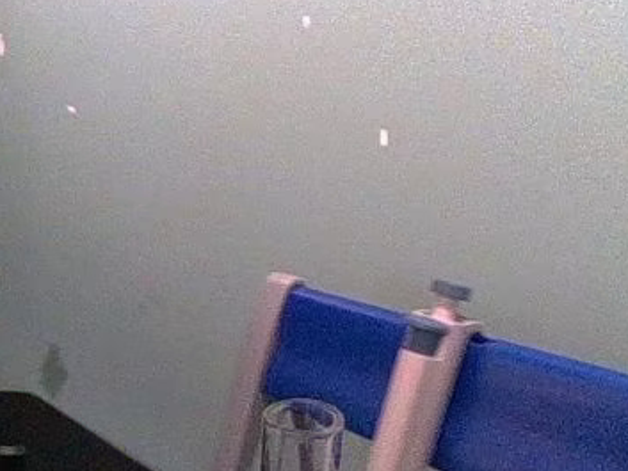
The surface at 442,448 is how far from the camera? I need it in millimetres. 338 mm.
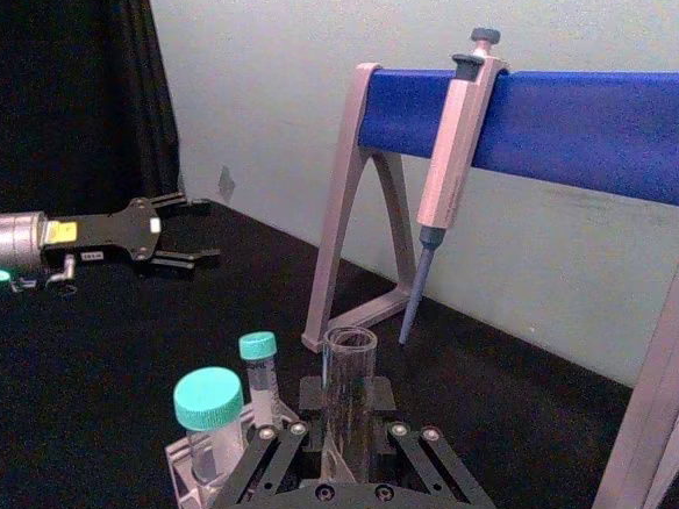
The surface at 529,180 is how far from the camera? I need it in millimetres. 436 mm.
